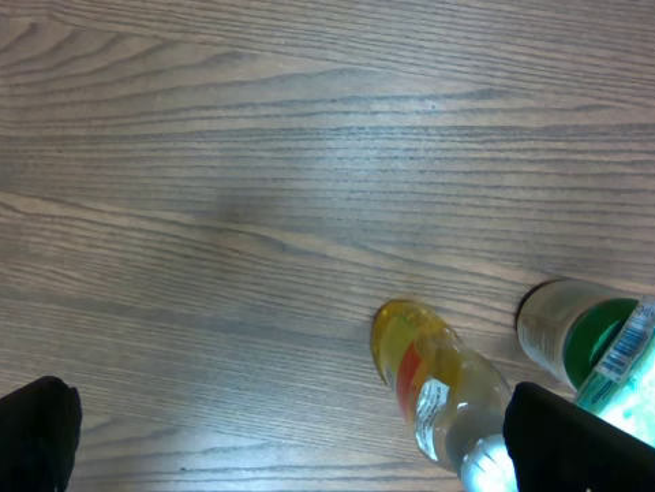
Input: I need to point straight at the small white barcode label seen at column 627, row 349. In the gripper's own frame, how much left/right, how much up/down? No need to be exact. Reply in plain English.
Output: The in-plane displacement from the gripper axis to the small white barcode label seen at column 627, row 349 amounts to 176 millimeters to the right and 73 millimeters down.
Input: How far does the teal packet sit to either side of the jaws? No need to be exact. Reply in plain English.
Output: Roughly 181 millimeters to the right for the teal packet.
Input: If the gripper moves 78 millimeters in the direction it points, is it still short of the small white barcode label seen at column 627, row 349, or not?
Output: Yes
